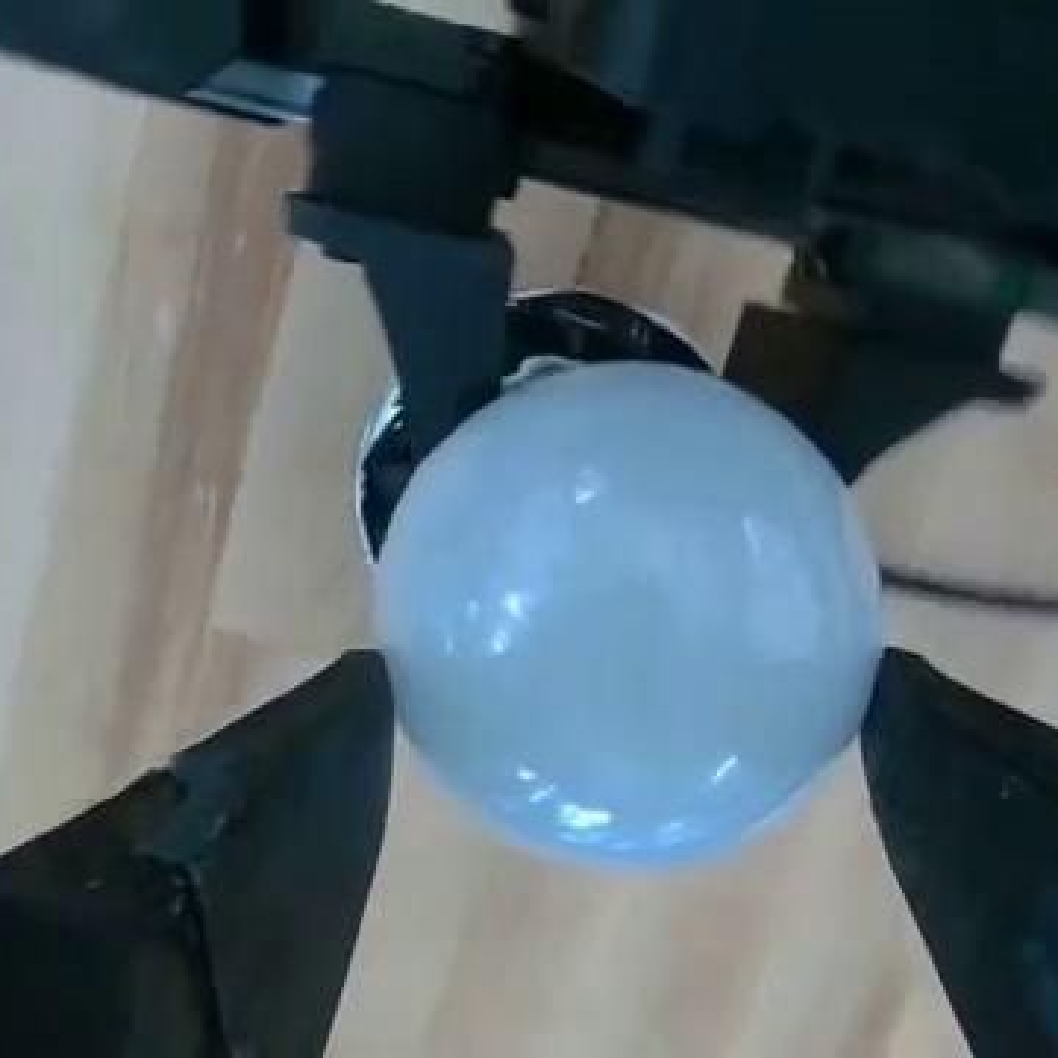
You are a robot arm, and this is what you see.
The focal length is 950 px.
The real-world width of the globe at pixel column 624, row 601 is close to 5 centimeters.
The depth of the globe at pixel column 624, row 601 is 10 centimeters.
